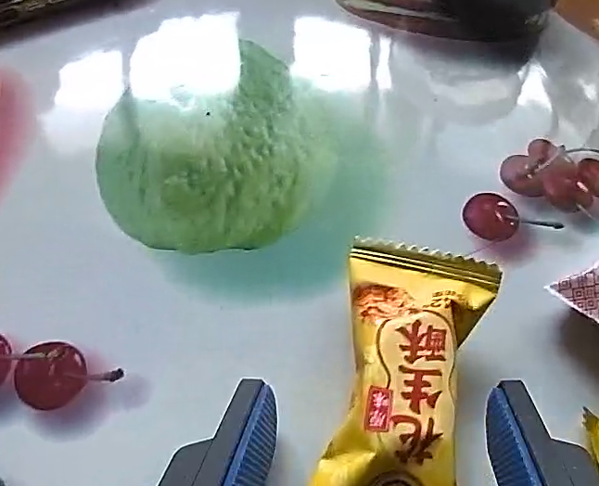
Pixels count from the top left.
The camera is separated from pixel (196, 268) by 0.147 m.
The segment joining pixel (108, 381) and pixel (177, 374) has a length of 0.017 m.
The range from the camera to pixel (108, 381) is 0.128 m.
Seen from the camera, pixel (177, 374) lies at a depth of 0.131 m.
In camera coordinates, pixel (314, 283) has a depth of 0.148 m.
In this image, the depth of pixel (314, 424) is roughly 0.127 m.
